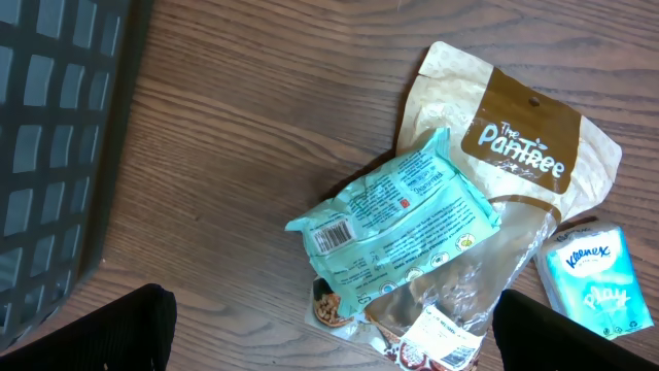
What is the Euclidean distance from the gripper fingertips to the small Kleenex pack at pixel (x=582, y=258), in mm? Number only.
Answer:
211
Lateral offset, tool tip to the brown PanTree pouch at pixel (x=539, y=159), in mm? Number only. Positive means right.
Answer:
+129
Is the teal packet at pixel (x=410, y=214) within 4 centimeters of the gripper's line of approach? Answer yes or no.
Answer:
no
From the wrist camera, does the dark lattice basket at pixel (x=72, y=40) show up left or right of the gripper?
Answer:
left
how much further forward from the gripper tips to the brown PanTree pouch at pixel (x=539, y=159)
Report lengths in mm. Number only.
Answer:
121
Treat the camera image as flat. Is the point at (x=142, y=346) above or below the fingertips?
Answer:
below
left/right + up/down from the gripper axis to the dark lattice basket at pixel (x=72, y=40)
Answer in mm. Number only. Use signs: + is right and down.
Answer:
(-143, -64)
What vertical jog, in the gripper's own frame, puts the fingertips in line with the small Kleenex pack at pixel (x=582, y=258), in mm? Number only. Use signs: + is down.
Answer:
+68
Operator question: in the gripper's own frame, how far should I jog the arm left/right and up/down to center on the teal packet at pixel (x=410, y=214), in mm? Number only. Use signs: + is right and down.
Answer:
(+52, +38)
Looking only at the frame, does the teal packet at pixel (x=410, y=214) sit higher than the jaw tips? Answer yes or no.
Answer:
yes
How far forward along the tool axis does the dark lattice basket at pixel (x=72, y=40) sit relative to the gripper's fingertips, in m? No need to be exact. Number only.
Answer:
0.13
